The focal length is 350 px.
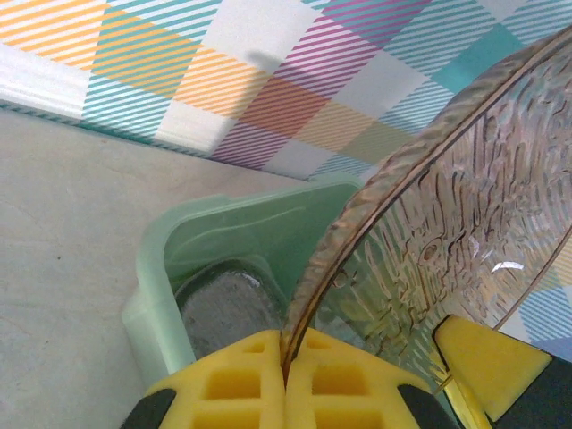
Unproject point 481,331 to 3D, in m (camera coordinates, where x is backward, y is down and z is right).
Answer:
(-0.151, 0.050, 0.087)

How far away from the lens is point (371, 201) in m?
0.067

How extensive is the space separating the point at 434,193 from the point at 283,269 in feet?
1.212

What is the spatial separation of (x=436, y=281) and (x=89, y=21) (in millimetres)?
363

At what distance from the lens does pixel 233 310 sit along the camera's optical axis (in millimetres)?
416

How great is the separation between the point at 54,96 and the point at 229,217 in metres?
0.278

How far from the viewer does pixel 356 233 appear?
0.066 m

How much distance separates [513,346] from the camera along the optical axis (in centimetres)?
14.3

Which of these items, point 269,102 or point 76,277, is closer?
point 76,277

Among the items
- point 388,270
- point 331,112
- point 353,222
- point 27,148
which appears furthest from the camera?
point 331,112

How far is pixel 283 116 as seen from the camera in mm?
468

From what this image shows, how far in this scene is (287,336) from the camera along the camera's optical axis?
0.075m

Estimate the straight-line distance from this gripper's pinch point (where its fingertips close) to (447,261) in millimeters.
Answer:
76

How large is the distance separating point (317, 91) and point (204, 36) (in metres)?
0.152

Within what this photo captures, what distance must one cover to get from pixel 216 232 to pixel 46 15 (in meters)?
0.248

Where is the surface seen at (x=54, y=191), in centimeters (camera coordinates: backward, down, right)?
(-37.7, -2.6, -24.6)

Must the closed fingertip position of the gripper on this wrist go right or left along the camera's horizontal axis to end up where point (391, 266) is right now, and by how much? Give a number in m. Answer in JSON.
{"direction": "right", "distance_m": 0.036}

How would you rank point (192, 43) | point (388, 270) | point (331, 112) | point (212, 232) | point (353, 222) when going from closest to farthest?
1. point (353, 222)
2. point (388, 270)
3. point (212, 232)
4. point (192, 43)
5. point (331, 112)

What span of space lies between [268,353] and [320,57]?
0.375m

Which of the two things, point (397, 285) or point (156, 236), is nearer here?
point (397, 285)

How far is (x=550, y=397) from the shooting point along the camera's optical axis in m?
0.133

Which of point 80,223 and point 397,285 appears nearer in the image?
point 397,285

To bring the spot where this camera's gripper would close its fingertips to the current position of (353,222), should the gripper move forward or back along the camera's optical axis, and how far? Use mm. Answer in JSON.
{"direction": "back", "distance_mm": 26}

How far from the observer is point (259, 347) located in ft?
0.263

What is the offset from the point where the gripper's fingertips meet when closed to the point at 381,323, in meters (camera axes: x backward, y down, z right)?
(-0.034, 0.004, 0.036)

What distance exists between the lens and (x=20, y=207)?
0.353m

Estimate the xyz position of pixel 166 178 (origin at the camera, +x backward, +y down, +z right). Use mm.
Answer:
(-461, -49, -150)
